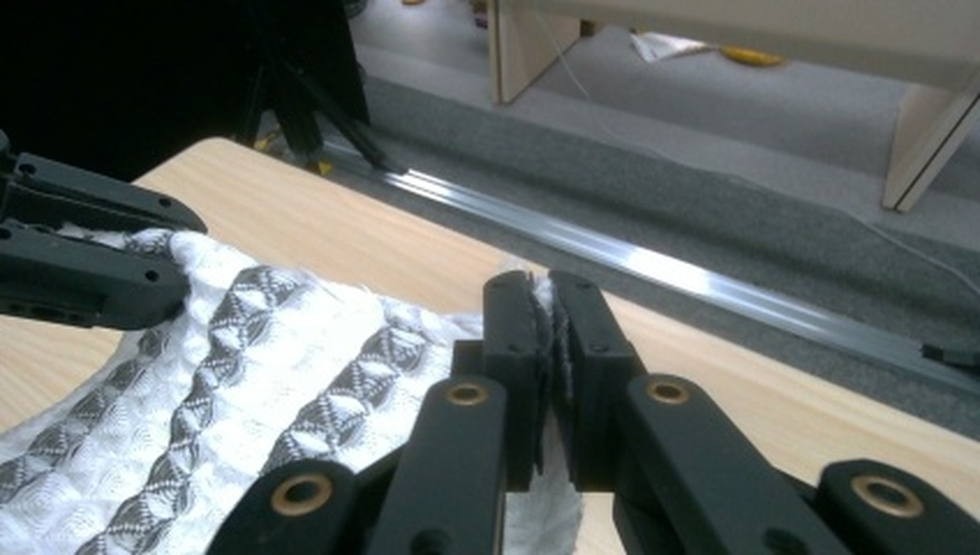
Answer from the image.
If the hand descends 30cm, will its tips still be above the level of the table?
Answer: No.
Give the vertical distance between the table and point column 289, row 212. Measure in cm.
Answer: 0.0cm.
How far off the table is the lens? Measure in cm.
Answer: 30.6cm.
